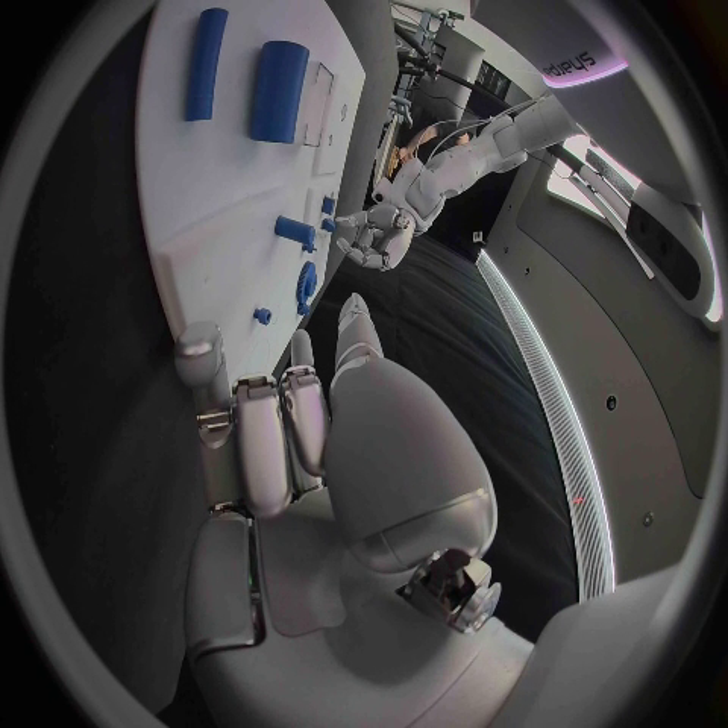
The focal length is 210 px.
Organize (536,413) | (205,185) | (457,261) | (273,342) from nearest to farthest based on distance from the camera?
(205,185)
(273,342)
(536,413)
(457,261)

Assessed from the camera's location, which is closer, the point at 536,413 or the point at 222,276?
the point at 222,276

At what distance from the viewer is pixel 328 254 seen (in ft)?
1.508

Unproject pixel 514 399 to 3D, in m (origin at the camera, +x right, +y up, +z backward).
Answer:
(0.953, -0.174, -1.020)

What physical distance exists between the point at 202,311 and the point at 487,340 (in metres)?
1.616

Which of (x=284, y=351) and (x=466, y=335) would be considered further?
(x=466, y=335)

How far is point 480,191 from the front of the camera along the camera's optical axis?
2.264 m

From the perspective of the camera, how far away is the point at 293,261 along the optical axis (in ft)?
0.861

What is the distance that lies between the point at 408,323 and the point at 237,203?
1052 mm

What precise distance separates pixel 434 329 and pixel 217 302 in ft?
3.851

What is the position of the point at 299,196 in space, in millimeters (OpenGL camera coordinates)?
(-71, 164, -212)

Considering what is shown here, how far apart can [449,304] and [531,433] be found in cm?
92.8

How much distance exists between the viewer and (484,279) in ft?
7.695

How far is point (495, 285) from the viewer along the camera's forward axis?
2.081 meters

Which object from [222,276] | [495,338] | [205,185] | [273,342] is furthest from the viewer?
[495,338]

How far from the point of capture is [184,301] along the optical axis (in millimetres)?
90

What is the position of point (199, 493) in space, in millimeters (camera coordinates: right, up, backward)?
(-174, -114, -168)

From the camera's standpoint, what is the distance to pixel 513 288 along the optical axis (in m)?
1.808

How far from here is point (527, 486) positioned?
693 mm

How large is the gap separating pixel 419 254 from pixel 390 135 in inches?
38.26

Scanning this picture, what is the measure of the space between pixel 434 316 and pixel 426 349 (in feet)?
1.082

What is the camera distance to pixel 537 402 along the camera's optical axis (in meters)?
1.092

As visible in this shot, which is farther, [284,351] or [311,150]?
[284,351]
